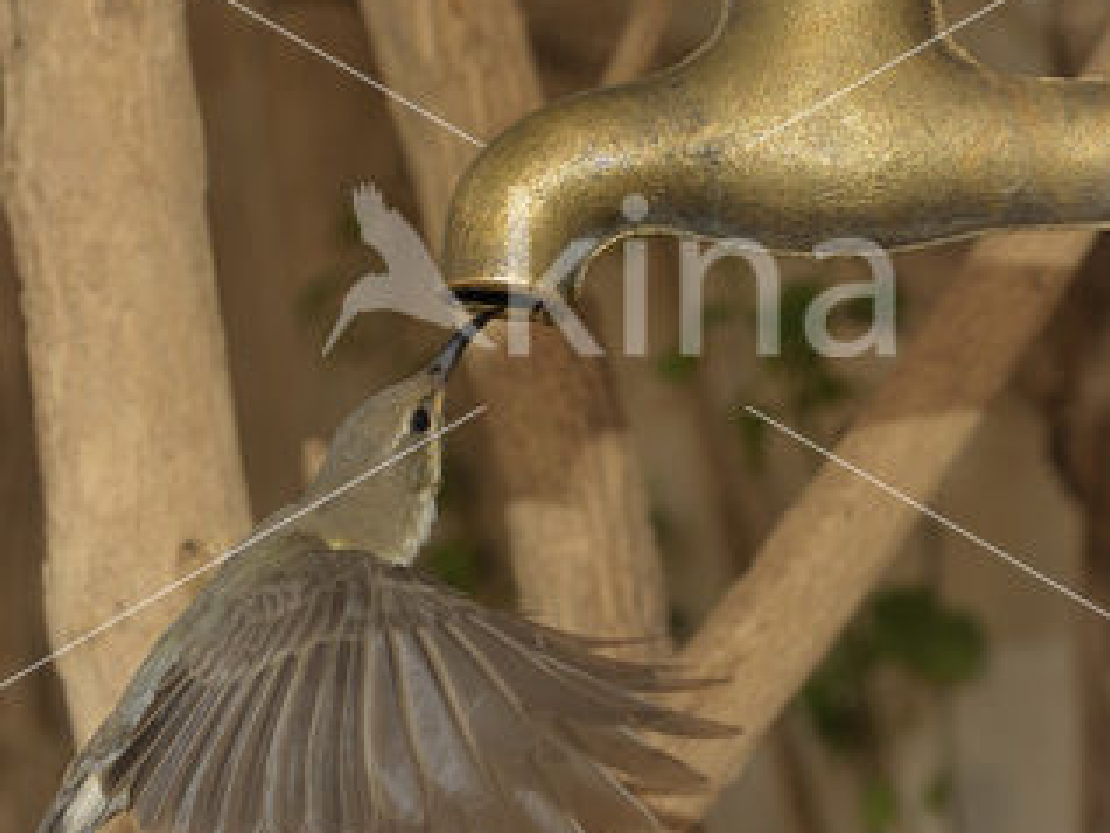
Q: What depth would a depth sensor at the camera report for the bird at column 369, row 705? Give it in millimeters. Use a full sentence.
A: The distance between the camera and the bird at column 369, row 705 comes out to 398 millimeters.
